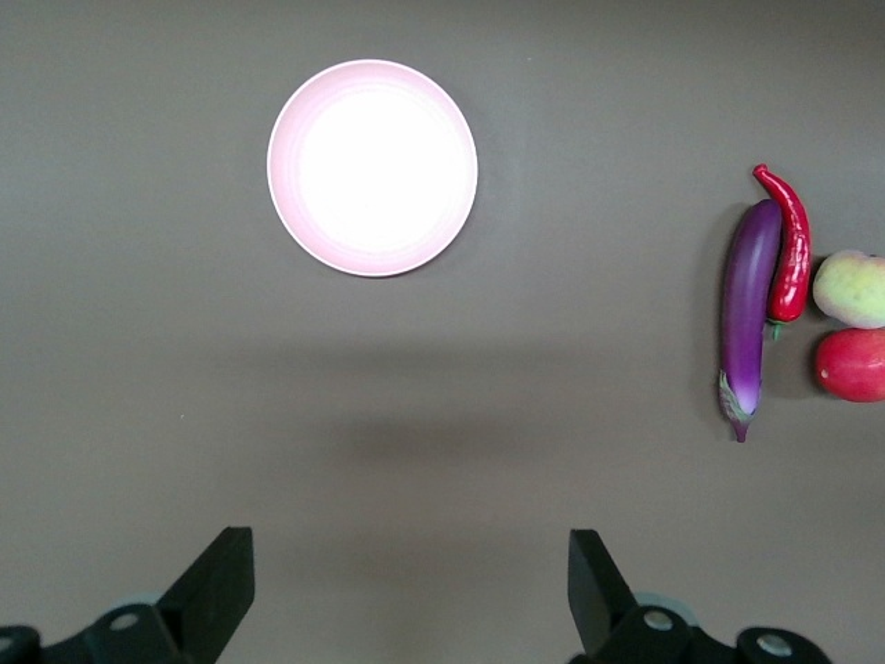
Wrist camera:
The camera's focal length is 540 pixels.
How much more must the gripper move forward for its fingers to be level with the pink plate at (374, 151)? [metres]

0.370 metres

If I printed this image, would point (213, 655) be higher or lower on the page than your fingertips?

lower

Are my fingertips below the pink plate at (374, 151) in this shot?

yes

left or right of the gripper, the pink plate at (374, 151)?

left

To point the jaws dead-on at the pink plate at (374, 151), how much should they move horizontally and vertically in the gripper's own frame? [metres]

left: 0.060 metres, then up: 0.210 metres

